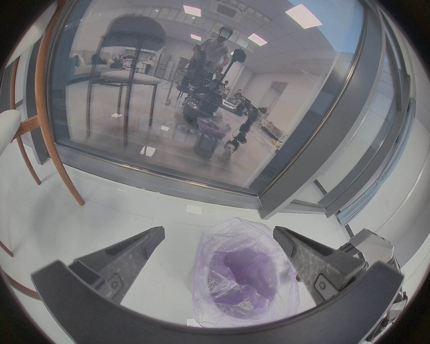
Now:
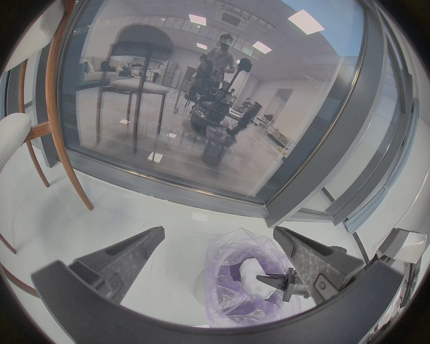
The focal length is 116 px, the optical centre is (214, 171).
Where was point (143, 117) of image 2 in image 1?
[134, 109]
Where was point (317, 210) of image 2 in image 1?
[310, 202]
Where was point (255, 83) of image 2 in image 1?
[249, 76]
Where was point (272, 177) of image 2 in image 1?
[264, 169]
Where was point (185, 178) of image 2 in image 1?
[178, 171]
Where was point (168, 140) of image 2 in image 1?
[160, 133]
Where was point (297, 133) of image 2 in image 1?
[290, 126]
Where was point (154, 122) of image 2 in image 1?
[146, 114]
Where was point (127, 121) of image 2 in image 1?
[118, 115]
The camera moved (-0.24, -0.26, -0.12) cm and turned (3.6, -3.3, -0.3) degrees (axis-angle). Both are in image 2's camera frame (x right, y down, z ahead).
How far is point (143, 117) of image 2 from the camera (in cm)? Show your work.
Match in image 1: (134, 109)
Lens distortion: too large to triangulate
Depth by eye ≈ 42.6 cm
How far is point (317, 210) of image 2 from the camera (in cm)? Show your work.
Match in image 1: (310, 202)
Lens distortion: too large to triangulate
Depth by eye ≈ 102.8 cm
